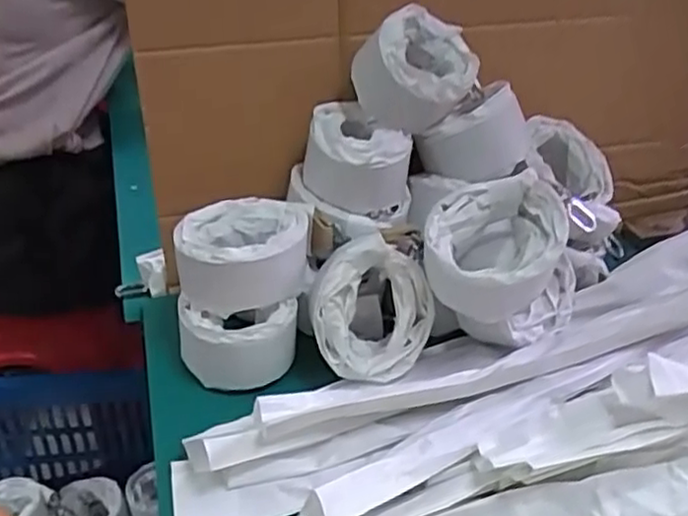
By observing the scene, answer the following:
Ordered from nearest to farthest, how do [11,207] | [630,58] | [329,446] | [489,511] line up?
[489,511]
[329,446]
[630,58]
[11,207]

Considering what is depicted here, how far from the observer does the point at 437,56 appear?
1.812 feet

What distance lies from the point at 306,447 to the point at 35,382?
2.067 ft

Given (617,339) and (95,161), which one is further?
(95,161)

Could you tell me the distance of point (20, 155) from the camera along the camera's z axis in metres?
0.873

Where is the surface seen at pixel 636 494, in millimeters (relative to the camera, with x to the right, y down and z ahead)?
(166, 135, 398)

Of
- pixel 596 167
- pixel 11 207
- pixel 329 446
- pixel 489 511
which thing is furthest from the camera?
pixel 11 207

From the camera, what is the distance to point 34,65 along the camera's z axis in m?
0.806

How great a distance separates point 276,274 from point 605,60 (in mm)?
421

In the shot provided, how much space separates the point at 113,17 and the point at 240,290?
477 millimetres

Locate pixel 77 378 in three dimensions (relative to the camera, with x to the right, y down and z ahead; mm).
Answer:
(-360, 163, 944)

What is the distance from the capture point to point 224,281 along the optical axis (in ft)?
1.579

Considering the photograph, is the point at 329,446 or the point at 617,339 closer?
the point at 329,446

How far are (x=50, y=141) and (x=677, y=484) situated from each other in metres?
0.816

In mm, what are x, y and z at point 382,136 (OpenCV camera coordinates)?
(29, -91, 524)

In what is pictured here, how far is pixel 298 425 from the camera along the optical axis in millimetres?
431

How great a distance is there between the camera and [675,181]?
0.748 metres

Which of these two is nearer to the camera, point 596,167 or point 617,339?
point 617,339

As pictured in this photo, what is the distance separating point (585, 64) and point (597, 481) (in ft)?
1.431

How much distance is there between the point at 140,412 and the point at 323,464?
0.628 meters

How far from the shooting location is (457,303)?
482 mm

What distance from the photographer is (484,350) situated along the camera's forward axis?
55.4 centimetres

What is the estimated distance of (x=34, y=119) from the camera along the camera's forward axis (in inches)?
32.62
